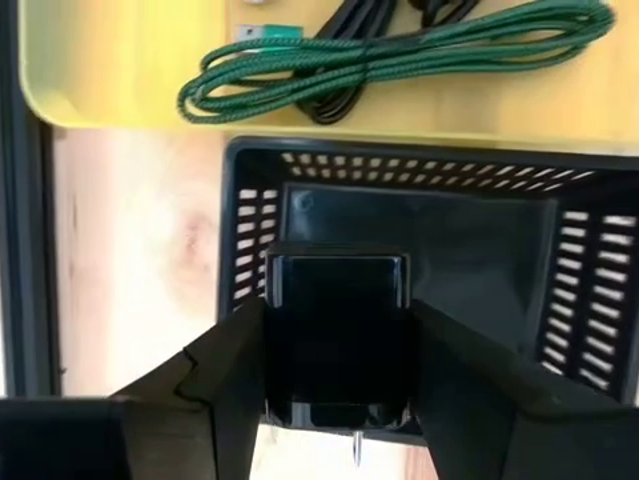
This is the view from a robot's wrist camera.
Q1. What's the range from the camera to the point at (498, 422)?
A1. Somewhere near 0.065 m.

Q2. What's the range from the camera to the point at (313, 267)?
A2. Somewhere near 0.092 m.

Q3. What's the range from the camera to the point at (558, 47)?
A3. Somewhere near 0.176 m.

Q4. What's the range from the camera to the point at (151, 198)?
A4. Somewhere near 0.220 m.

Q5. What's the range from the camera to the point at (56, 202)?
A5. Somewhere near 0.224 m.

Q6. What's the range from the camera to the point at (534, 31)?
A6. Somewhere near 0.183 m.

